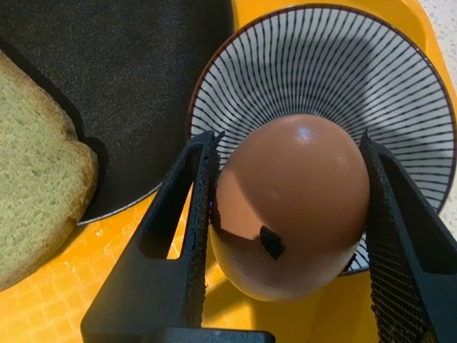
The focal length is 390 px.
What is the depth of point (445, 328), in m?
0.065
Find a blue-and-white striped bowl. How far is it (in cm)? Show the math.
Location: (327, 64)
Edges: (203, 72), (454, 122)
Apparent span = sqrt((454 - 203)^2 + (122 - 72)^2) = 256 px
Actual span: about 10.0 cm
Depth = focal length * actual span / apparent span = 390 * 10.0 / 256 = 15.2 cm
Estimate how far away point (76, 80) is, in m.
0.196
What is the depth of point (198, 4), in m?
0.196
